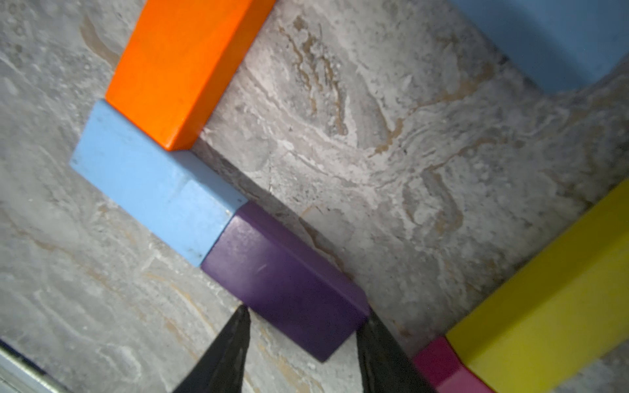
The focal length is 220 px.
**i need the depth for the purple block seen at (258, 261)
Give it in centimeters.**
The camera sees the purple block seen at (258, 261) at a depth of 8.2 cm.

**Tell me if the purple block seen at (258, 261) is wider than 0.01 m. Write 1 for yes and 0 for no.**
1

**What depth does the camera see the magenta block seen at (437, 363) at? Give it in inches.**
The range from the camera to the magenta block seen at (437, 363) is 3.4 in.

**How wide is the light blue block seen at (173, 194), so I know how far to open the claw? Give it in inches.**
The real width of the light blue block seen at (173, 194) is roughly 1.1 in.

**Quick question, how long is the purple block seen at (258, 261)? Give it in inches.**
Measured along its longest side, the purple block seen at (258, 261) is about 2.4 in.

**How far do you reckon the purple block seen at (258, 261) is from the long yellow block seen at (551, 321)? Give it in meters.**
From the purple block seen at (258, 261) to the long yellow block seen at (551, 321) it is 0.101 m.

